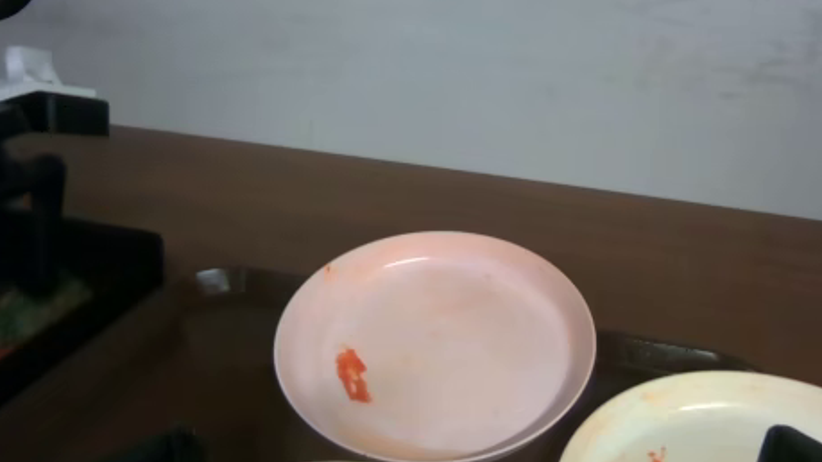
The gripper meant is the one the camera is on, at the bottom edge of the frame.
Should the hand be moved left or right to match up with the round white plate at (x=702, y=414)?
Should be right.

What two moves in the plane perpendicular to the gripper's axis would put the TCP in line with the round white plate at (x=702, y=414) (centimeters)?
Move the gripper 12.0 cm right and 14.2 cm down.

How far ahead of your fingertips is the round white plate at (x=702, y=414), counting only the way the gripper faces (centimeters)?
Looks like 17.2 cm.

